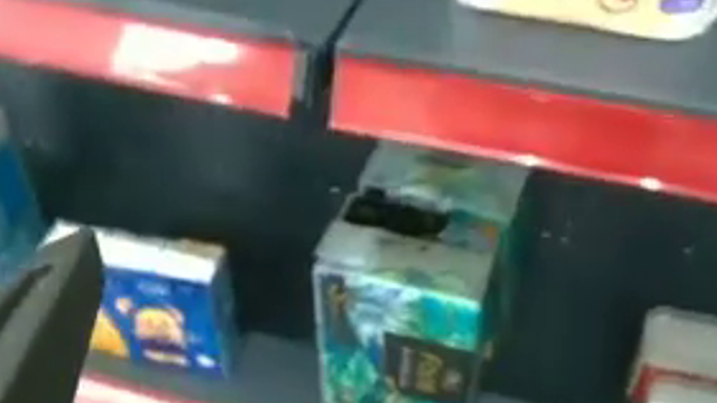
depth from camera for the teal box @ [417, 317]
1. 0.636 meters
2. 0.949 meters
1
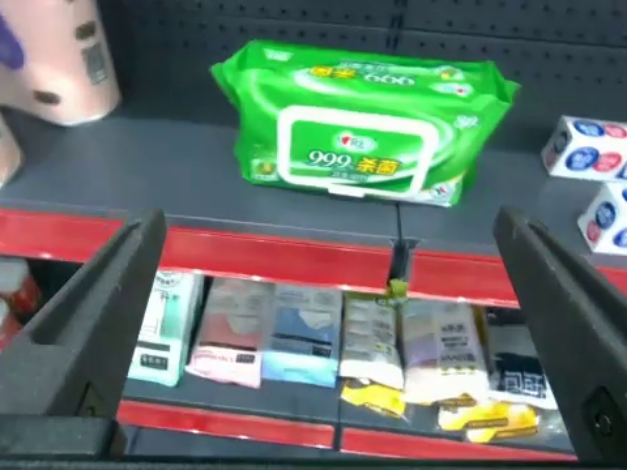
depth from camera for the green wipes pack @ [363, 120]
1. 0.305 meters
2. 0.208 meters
1
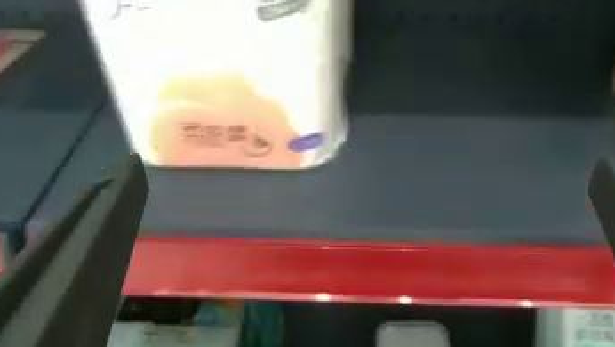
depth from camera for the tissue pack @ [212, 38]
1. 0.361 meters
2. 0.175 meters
1
